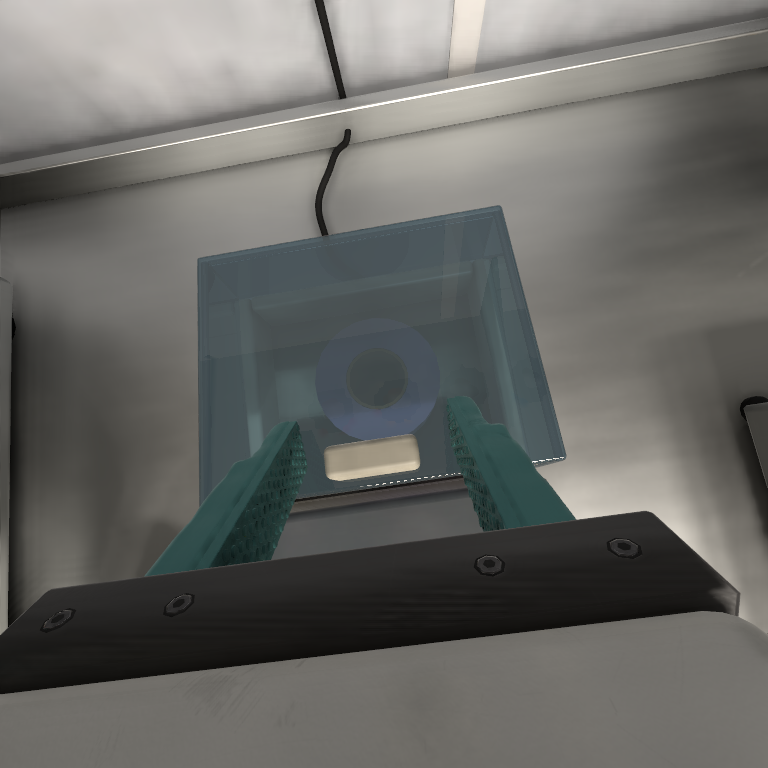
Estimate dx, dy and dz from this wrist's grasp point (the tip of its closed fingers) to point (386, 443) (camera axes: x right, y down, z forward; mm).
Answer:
(5, 2, -15)

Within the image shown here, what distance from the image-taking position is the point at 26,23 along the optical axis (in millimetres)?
274

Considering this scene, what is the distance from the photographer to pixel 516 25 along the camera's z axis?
32.3cm

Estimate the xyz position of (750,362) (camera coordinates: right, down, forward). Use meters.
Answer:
(0.297, -0.017, 0.330)

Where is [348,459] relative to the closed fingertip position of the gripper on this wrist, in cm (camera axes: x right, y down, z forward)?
(-1.1, 0.9, -1.6)

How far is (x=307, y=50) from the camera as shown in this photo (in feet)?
1.045

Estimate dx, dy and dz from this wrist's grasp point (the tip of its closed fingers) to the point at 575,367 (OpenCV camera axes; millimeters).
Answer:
(163, -36, 155)

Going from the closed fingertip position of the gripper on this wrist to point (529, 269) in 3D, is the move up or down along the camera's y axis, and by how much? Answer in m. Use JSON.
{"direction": "up", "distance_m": 0.123}

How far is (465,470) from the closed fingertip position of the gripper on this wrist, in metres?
0.053

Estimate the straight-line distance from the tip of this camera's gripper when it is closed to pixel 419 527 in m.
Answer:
0.060

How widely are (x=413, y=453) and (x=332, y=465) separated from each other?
34 mm

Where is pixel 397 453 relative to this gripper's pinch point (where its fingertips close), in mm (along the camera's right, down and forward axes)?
(9, 6, -17)

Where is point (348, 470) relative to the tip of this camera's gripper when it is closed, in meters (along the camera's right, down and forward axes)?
(-0.011, 0.013, -0.017)

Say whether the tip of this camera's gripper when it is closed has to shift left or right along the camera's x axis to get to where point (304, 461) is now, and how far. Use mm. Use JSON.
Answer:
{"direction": "left", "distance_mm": 32}

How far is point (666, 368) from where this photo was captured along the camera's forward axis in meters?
0.334

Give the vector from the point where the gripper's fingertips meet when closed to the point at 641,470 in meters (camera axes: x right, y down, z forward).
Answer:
(0.208, 0.046, 0.138)

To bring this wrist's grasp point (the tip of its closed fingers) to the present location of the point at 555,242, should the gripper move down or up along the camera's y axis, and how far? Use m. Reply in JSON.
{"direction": "up", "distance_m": 0.147}

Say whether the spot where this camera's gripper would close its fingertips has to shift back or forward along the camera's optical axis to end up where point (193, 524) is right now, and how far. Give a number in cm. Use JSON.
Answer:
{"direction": "back", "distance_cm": 7.4}
